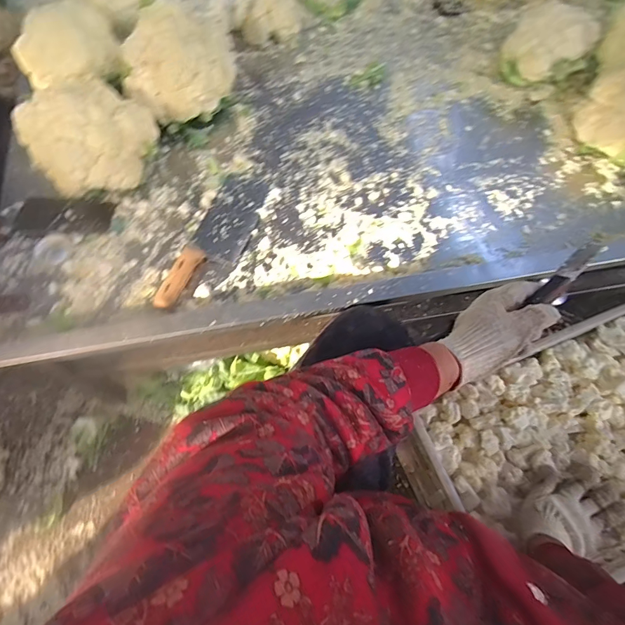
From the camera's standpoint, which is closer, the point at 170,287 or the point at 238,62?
the point at 170,287

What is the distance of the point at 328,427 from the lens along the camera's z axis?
0.35 m

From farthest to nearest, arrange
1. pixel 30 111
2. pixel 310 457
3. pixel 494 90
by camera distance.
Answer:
pixel 494 90
pixel 30 111
pixel 310 457

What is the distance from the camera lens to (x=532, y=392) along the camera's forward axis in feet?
2.47

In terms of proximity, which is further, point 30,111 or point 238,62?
point 238,62

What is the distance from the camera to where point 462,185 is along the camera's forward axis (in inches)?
28.66

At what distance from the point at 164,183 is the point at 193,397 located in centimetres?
46.9

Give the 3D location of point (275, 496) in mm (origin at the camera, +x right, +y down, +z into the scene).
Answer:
(-18, 87, 189)

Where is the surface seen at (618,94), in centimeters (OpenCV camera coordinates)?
(52.7, -37.7, 69.9)

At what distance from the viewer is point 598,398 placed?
764 mm

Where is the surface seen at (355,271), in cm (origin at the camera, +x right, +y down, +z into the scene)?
(6.7, -6.6, 63.3)

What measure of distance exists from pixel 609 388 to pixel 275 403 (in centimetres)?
71.9

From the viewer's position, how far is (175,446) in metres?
0.28

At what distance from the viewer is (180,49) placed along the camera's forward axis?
66.6 cm

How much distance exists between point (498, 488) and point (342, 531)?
0.63 metres

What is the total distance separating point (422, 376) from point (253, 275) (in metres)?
0.34

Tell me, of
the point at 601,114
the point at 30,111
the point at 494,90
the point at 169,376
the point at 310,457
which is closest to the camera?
the point at 310,457

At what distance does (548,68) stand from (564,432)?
2.222ft

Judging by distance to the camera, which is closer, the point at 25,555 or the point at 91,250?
the point at 91,250

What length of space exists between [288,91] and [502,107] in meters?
0.44

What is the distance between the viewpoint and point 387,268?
2.111ft

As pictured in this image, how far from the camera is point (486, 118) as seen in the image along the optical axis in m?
0.79

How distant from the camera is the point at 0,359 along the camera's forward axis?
0.53 metres
